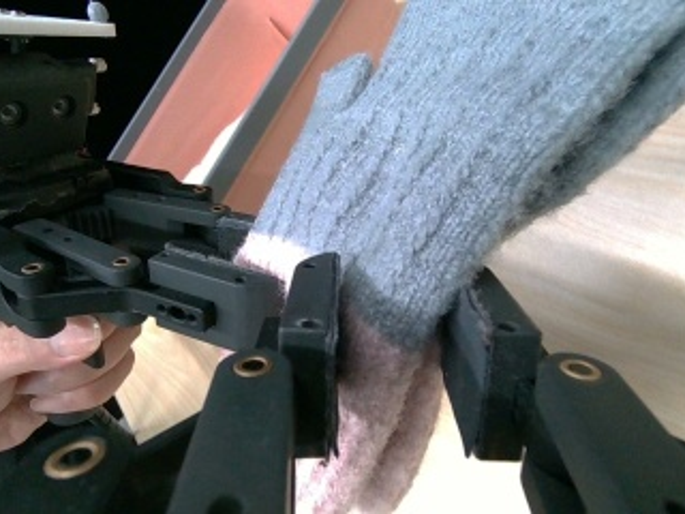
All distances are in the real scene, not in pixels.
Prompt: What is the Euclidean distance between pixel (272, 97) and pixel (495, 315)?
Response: 23.0 cm.

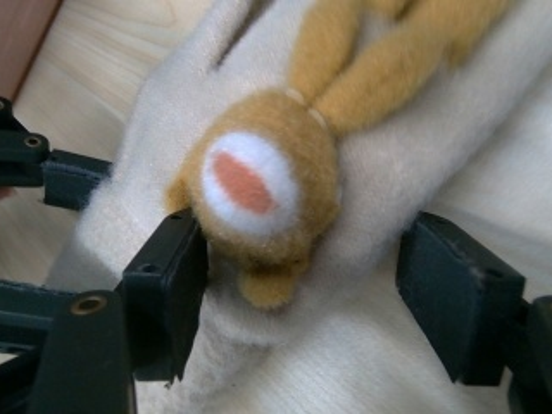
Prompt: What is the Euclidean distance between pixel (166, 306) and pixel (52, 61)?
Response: 20.0 cm.

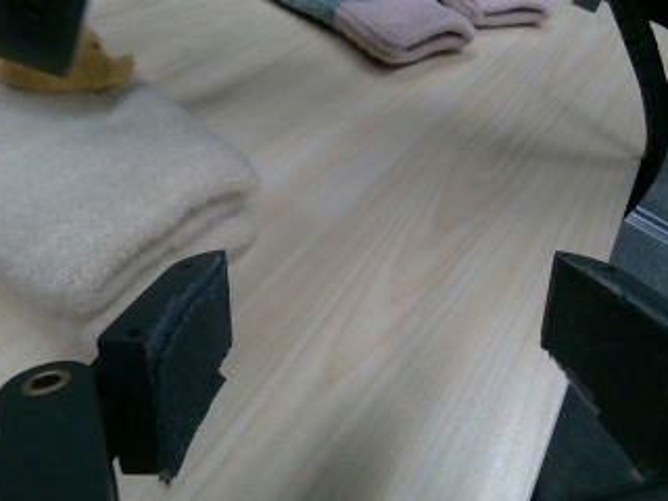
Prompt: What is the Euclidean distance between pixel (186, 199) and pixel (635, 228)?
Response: 126.0 cm.

